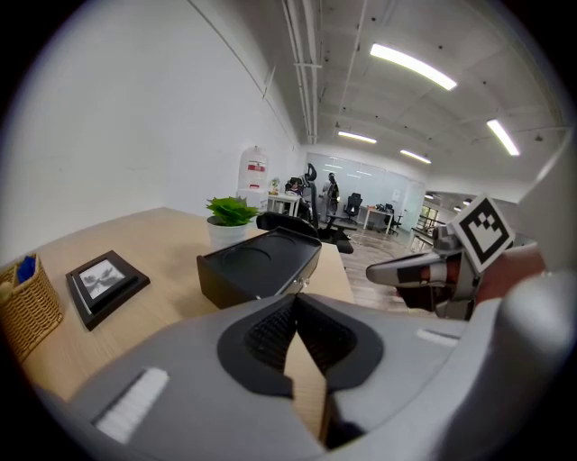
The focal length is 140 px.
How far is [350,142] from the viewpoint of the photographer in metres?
3.958

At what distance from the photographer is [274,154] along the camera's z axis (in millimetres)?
2289

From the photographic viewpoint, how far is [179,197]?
75.8 centimetres

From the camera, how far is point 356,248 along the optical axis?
255.3cm

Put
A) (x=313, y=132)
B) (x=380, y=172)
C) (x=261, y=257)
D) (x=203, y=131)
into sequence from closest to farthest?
1. (x=261, y=257)
2. (x=203, y=131)
3. (x=313, y=132)
4. (x=380, y=172)

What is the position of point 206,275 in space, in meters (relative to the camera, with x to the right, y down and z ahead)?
(-0.129, 0.070, 0.181)

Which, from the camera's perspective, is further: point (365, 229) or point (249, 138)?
point (365, 229)

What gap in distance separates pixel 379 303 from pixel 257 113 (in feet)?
8.554

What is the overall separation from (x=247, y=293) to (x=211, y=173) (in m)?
1.190

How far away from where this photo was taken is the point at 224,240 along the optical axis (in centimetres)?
28.7

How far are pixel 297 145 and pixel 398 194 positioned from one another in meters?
3.888

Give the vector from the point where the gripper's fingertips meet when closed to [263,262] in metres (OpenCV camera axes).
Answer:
(-0.056, 0.005, 0.119)

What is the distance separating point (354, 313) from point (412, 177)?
5.887 m

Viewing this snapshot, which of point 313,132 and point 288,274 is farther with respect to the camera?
point 313,132

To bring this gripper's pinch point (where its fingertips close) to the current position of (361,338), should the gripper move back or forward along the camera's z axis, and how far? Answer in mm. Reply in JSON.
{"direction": "back", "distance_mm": 65}

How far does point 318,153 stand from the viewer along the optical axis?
14.199 feet

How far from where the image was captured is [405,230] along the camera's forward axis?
4023 mm

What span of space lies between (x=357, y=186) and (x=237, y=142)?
4224 mm

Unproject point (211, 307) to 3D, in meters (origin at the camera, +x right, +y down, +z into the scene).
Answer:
(-0.130, 0.129, 0.185)

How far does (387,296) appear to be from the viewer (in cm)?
128.0

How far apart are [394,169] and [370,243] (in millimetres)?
3043

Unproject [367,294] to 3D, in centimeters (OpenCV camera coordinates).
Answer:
(84.3, 73.2, 130.1)

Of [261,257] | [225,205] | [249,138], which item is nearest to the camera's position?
[261,257]

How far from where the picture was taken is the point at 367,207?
4176 mm

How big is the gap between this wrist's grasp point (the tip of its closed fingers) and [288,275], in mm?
98

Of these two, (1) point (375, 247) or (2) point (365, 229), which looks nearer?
(1) point (375, 247)

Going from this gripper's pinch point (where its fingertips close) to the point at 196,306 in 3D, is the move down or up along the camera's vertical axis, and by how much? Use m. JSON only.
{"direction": "down", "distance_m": 0.073}
